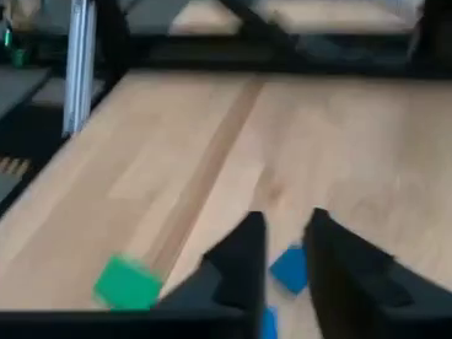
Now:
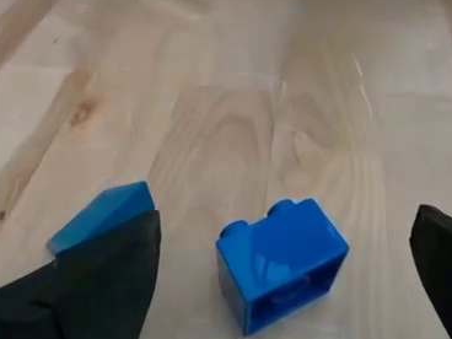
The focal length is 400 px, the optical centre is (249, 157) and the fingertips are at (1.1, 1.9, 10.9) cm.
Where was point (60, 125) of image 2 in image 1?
[262, 204]
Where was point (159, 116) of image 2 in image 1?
[318, 199]
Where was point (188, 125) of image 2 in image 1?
[336, 206]
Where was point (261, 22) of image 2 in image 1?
[382, 128]
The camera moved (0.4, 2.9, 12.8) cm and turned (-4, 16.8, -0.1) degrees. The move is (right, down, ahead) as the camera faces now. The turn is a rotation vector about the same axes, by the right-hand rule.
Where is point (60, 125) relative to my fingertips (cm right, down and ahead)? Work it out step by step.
Same point in image 1: (262, 204)
Lens distortion: small
Corrected for the turn = (262, 204) rotated by (4, -16.8, 0.1) degrees = (142, 177)
Shift in x = 142 - 60 = 82 px
Pixels from centre = 142 - 249 = -107 px
Depth = (focal length * move right - pixels from centre * move ahead) / shift = (400 * 0.4 - (-107) * 12.8) / 82 = (160 - (-1369.6)) / 82 = 1529.6 / 82 = 18.7 cm
Right of the camera = (x - centre x) * depth / focal length = (60 - 249) * 18.7 / 400 = -8.8 cm
Down from the camera = (y - centre y) * depth / focal length = (125 - 157) * 18.7 / 400 = -1.5 cm
From the fingertips = (right, down, depth) - fingertips = (-8.8, -1.5, 18.7) - (1.1, 1.9, 10.9) = (-9.9, -3.4, 7.8) cm
Between the fingers? no
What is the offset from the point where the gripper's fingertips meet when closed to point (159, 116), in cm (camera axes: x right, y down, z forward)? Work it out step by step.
Same point in image 1: (318, 199)
Lens distortion: small
Corrected for the turn = (318, 199) rotated by (4, -16.8, 0.1) degrees = (200, 171)
Shift in y = 171 - 116 = 55 px
Pixels from centre = 171 - 157 = 14 px
Depth = (focal length * move down - pixels from centre * move ahead) / shift = (400 * 2.9 - 14 * 12.8) / 55 = (1160 - 179.2) / 55 = 980.8 / 55 = 17.8 cm
Right of the camera = (x - centre x) * depth / focal length = (159 - 249) * 17.8 / 400 = -4.0 cm
Down from the camera = (y - centre y) * depth / focal length = (116 - 157) * 17.8 / 400 = -1.8 cm
From the fingertips = (right, down, depth) - fingertips = (-4.0, -1.8, 17.8) - (1.1, 1.9, 10.9) = (-5.1, -3.7, 6.9) cm
Between the fingers? no
